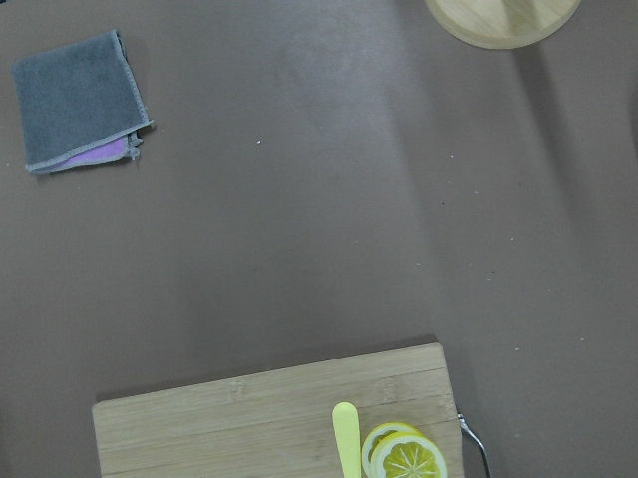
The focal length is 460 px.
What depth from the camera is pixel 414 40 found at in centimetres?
43.6

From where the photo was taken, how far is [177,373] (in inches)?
17.34

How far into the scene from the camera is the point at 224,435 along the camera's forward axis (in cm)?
41.4

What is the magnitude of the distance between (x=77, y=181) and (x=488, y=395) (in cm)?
44.6

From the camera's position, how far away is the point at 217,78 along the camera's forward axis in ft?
1.502

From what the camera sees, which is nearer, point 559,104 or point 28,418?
point 559,104

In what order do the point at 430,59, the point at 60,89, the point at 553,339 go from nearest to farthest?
1. the point at 553,339
2. the point at 430,59
3. the point at 60,89

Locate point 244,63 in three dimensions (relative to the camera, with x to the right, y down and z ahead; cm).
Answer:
(-7.5, -17.3, 45.6)

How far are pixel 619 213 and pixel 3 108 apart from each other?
612mm

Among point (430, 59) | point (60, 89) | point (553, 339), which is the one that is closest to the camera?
point (553, 339)

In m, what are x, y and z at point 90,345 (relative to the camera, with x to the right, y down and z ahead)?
(-0.227, 0.106, 0.454)

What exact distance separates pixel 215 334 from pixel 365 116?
25.1 centimetres

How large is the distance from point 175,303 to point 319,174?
186mm

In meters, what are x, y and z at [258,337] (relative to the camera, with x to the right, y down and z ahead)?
(-0.058, 0.094, 0.433)

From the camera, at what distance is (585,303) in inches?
15.76

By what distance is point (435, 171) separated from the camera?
424mm

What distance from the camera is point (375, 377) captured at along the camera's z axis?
0.401 m

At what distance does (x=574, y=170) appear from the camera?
40.9cm

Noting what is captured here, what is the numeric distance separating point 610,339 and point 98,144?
508mm

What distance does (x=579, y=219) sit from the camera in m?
0.406

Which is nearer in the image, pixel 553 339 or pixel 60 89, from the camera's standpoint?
pixel 553 339

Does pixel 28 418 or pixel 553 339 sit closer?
pixel 553 339

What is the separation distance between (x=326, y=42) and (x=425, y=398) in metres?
0.342
